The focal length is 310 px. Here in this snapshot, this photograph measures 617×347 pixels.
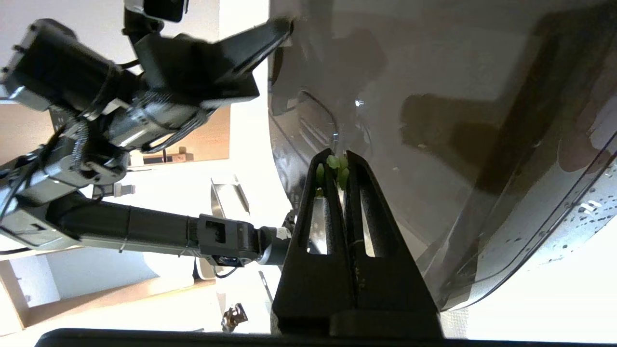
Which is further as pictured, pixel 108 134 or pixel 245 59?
pixel 108 134

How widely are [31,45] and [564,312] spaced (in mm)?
493

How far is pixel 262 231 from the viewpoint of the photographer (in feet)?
2.070

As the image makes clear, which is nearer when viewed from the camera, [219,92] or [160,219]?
[219,92]

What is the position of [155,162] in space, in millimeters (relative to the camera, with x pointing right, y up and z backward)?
(-1075, 86, -2183)

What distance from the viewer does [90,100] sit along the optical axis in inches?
10.10

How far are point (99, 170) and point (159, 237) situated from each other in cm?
24.0

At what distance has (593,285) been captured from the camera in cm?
26.2

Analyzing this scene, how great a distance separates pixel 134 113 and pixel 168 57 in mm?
71

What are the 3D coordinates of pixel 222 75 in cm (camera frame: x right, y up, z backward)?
(-6.4, 7.4, -23.2)

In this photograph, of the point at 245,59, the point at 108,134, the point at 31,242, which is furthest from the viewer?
the point at 31,242

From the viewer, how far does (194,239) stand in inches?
22.47

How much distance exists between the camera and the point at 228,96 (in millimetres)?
250

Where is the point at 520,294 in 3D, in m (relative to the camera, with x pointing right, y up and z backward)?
(0.216, -0.122, -0.314)

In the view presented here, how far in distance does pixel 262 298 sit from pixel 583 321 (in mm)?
826

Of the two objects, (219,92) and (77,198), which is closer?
(219,92)

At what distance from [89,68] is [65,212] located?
1.087ft

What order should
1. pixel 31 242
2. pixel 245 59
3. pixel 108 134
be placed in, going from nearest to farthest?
1. pixel 245 59
2. pixel 108 134
3. pixel 31 242

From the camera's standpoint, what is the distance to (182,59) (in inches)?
9.12

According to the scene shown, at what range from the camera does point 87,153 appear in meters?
0.318

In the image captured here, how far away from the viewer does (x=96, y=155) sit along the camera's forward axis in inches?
12.73

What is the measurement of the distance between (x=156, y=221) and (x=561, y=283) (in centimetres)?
56.8

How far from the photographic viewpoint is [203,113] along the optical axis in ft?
0.831
